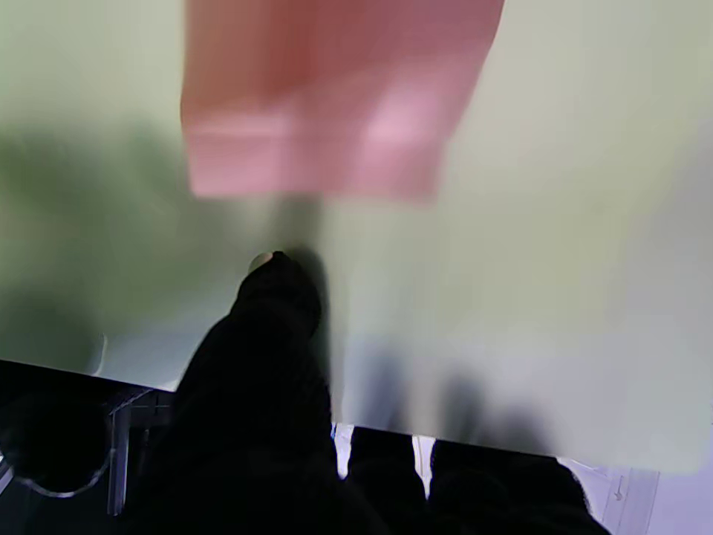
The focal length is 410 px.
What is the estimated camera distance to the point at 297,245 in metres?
0.119

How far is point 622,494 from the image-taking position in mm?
496

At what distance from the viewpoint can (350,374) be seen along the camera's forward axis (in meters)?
0.115

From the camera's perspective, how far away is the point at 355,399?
0.374 feet

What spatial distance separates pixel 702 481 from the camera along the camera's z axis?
0.436m

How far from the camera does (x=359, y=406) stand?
4.48 inches

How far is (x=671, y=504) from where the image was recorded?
1.481ft

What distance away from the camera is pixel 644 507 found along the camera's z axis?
0.472m
